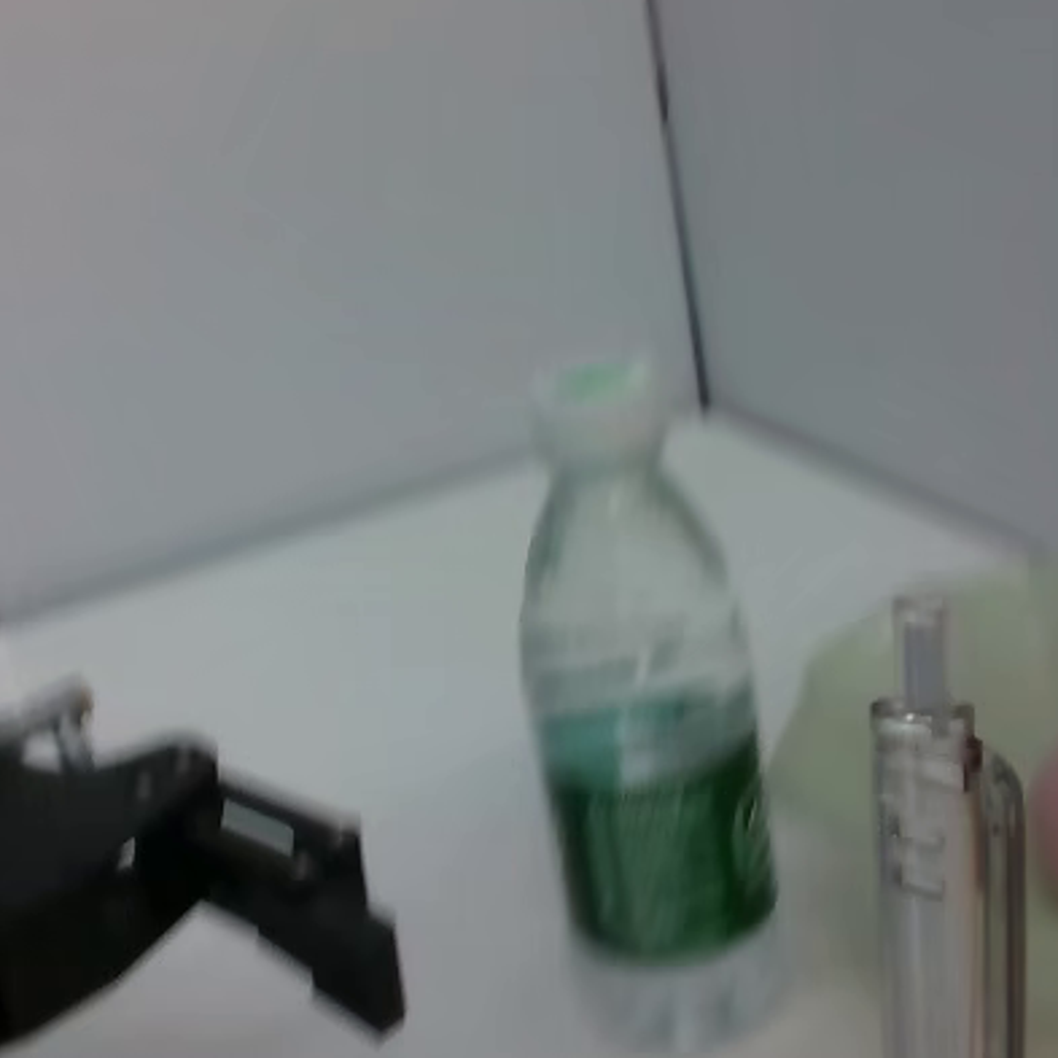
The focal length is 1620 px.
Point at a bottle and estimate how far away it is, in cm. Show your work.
Location: (633, 633)
Opposite edges: (586, 367), (699, 1049)
Size in the image = sqrt((699 - 586)**2 + (1049 - 367)**2) = 691 px
Physical size ~ 18.7 cm
Depth = focal length * physical size / size in the image = 1620 * 18.7 / 691 = 43.8 cm
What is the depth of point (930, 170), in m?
0.674
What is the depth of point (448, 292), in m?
0.865
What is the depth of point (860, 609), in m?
0.667
